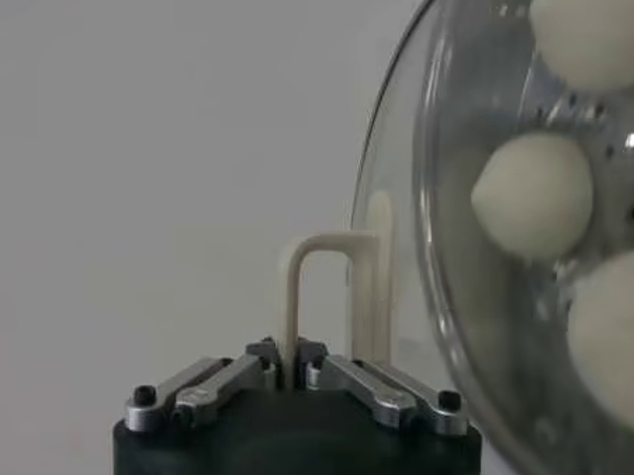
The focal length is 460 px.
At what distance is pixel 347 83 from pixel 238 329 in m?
0.293

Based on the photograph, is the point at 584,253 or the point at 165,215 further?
the point at 165,215

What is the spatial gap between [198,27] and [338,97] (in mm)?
168

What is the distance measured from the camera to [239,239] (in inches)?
19.62

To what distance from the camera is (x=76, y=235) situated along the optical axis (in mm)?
461

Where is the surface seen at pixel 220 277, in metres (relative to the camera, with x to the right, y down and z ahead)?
(-0.107, 0.043, 0.496)

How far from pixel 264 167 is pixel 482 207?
0.265m

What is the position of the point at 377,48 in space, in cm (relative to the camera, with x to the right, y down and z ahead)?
(6.4, -20.6, 51.1)

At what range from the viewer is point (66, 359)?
46.8 centimetres

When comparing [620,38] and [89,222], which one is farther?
[89,222]

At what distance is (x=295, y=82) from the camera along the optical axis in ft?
1.642

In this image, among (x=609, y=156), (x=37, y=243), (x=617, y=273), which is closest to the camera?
(x=617, y=273)

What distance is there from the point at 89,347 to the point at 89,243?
0.112 metres

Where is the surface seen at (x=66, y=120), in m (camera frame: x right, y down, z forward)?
(-0.260, -0.122, 0.452)

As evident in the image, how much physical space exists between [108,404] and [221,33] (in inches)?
16.44

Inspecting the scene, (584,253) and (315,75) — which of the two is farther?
(315,75)

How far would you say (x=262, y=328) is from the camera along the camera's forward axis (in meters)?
0.502

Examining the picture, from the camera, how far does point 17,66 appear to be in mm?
439

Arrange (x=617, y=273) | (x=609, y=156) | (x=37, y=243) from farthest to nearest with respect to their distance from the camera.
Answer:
1. (x=37, y=243)
2. (x=609, y=156)
3. (x=617, y=273)

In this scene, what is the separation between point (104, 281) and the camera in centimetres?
47.2

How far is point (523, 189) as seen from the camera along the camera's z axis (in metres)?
0.276

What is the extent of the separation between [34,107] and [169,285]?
232 mm

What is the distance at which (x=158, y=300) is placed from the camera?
0.486 meters
